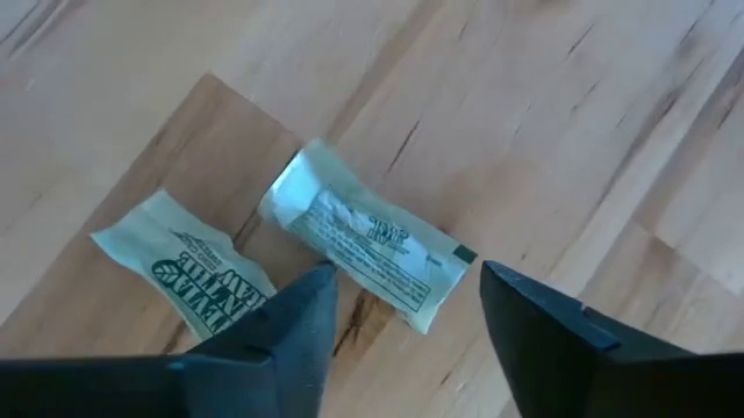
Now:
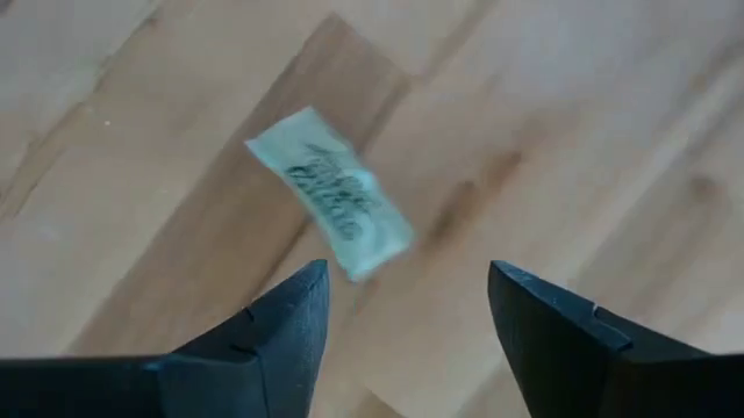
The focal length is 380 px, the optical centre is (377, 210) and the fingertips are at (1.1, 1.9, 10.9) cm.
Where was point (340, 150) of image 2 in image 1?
[216, 240]
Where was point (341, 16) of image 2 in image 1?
[218, 77]
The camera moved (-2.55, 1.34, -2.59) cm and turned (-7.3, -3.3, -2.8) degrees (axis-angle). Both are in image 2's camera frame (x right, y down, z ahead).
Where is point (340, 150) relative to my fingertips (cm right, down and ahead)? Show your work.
Same point in image 1: (216, 240)
Lens distortion: small
Without the rotation = (216, 240) rotated by (7.3, 3.3, 2.8) degrees = (241, 184)
Disparity in x = 241 − 340 = -99 px
Pixels from centre = 241 − 377 = -136 px
Depth = (focal length × move right − pixels from centre × move ahead) / disparity = (380 × (-2.55) − (-136) × (-2.59)) / (-99) = (-969 − 352.24) / (-99) = -1321.24 / (-99) = 13.3 cm
Right of the camera = (x − centre x) × depth / focal length = (340 − 377) × 13.3 / 380 = -1.3 cm
Down from the camera = (y − centre y) × depth / focal length = (150 − 210) × 13.3 / 380 = -2.1 cm
Offset = (right, down, depth) − fingertips = (-1.3, -2.1, 13.3) − (1.1, 1.9, 10.9) = (-2.4, -4.0, 2.4) cm
Is that point where the fingertips would close? no
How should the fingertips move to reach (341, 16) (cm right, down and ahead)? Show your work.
Same point in image 1: (218, 77)
Lens distortion: small
Without the rotation = (218, 77) rotated by (7.3, 3.3, 2.8) degrees = (243, 16)
Disparity in x = 243 − 341 = -98 px
Pixels from centre = 243 − 377 = -134 px
Depth = (focal length × move right − pixels from centre × move ahead) / disparity = (380 × (-2.55) − (-134) × (-2.59)) / (-98) = (-969 − 347.06) / (-98) = -1316.06 / (-98) = 13.4 cm
Right of the camera = (x − centre x) × depth / focal length = (341 − 377) × 13.4 / 380 = -1.3 cm
Down from the camera = (y − centre y) × depth / focal length = (16 − 210) × 13.4 / 380 = -6.8 cm
Offset = (right, down, depth) − fingertips = (-1.3, -6.8, 13.4) − (1.1, 1.9, 10.9) = (-2.4, -8.7, 2.5) cm
Is that point where the fingertips would close? no
